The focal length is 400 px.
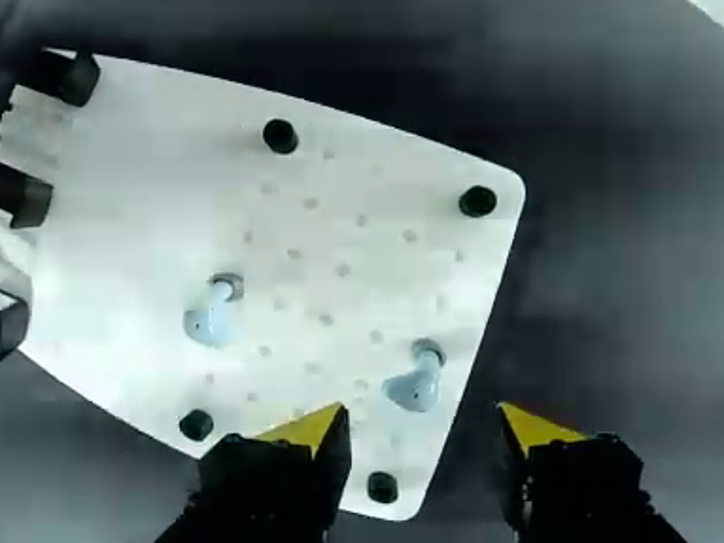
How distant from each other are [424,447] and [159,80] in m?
0.20

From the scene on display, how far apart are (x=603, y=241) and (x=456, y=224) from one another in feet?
0.24

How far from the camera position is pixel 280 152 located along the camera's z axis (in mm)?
152

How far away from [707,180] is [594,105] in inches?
3.38

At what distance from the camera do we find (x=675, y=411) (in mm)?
158

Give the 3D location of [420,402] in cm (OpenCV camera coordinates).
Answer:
(1.7, 4.1, 12.0)

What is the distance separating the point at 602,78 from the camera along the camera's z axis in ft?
0.52

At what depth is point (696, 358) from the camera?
0.16 metres

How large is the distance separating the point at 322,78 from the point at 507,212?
99mm

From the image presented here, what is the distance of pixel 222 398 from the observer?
0.15 metres

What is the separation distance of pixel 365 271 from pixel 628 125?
0.15 meters

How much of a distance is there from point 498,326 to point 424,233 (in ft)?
0.16

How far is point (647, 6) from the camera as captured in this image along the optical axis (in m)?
0.16

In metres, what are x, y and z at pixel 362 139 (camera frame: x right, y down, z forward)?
(-0.001, -0.053, 0.154)

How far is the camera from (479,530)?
0.16m

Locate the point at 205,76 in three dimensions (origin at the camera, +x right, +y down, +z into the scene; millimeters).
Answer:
(-75, -86, 157)

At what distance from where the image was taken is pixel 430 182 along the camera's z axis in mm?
154

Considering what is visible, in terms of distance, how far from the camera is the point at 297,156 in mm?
155
